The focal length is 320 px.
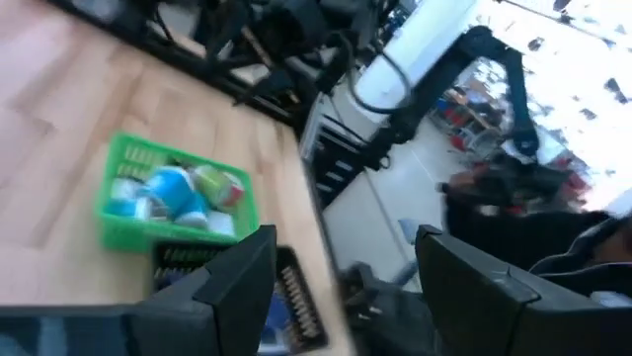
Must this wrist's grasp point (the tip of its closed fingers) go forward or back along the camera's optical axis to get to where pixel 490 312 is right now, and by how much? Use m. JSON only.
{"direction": "back", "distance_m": 0.042}

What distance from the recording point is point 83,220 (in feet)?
0.96

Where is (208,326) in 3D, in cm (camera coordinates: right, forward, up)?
(-1.9, 5.4, -2.5)

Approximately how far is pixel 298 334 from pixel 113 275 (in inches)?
7.00

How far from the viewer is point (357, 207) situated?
2430 millimetres

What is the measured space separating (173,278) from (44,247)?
4.13 inches

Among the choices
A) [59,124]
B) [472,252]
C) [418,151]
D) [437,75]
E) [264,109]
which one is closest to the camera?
[472,252]

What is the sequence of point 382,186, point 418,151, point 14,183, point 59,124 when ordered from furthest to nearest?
point 418,151
point 382,186
point 59,124
point 14,183

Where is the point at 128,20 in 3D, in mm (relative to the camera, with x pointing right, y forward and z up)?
(-325, 541, 275)

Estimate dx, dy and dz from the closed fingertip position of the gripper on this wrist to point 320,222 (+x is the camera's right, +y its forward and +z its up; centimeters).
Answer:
(-0.7, 42.1, -5.0)

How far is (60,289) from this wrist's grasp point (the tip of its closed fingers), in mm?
259

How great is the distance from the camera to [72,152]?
337 mm

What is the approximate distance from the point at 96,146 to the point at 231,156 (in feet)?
0.62

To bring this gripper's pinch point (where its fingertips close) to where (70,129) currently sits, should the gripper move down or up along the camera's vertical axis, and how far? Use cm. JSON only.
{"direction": "up", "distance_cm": 7.8}

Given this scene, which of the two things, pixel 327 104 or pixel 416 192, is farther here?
pixel 416 192

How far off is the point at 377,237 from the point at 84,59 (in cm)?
207.4

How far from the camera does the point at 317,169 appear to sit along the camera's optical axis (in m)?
0.83

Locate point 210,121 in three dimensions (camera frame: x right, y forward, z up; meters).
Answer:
(-0.185, 0.546, 0.103)

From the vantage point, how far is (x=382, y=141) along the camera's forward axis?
32.92 inches

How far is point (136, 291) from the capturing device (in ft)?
0.91

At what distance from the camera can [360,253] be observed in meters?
2.02

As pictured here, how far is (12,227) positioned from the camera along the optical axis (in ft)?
0.84

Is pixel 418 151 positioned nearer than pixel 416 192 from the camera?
No

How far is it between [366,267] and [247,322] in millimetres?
369

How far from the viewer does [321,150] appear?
79.9cm

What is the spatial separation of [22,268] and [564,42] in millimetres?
4670

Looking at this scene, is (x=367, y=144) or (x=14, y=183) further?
(x=367, y=144)
